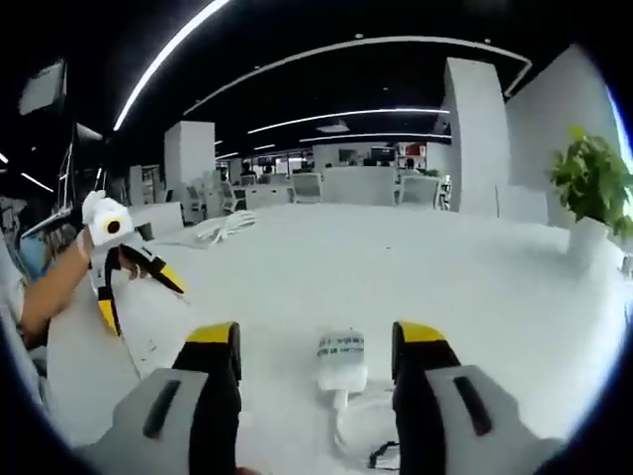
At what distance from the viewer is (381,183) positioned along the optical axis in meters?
1.193

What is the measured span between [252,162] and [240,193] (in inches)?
84.57

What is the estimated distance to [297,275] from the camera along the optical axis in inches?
12.85

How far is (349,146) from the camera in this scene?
15.203ft

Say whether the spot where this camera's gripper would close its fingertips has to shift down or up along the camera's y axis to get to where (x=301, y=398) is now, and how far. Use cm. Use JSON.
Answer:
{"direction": "down", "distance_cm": 6.5}

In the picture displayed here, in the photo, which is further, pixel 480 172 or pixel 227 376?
pixel 480 172

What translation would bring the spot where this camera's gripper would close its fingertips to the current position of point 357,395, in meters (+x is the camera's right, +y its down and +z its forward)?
(0.020, 0.063, -0.005)

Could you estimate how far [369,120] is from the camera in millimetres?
4299

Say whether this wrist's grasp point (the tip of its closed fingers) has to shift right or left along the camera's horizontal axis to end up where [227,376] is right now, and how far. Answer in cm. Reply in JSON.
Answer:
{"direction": "left", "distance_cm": 5.0}

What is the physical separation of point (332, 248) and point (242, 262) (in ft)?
0.609

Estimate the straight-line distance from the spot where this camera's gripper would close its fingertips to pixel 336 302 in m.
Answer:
0.127

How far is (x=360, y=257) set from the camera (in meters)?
0.381

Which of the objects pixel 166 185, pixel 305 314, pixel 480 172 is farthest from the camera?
pixel 166 185

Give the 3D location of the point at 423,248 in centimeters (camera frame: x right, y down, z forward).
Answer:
(22.7, 2.2, 40.1)

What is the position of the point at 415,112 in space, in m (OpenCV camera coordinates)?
(2.209, -2.797, 3.643)

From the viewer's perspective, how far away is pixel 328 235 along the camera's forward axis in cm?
53.1

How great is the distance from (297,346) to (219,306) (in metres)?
0.127

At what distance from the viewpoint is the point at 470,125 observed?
73.90 inches

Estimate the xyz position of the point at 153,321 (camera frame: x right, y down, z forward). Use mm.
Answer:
(-211, 108, 195)

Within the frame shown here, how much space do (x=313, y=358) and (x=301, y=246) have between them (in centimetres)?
30.7

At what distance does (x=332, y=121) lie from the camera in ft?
14.672

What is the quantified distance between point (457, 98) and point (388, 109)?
2.107 m

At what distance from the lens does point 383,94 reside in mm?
3367

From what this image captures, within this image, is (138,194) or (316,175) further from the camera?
(138,194)

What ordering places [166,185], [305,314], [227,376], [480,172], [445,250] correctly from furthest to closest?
[166,185]
[480,172]
[445,250]
[305,314]
[227,376]

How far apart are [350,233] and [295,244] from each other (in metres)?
0.155

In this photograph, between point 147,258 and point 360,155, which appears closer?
point 147,258
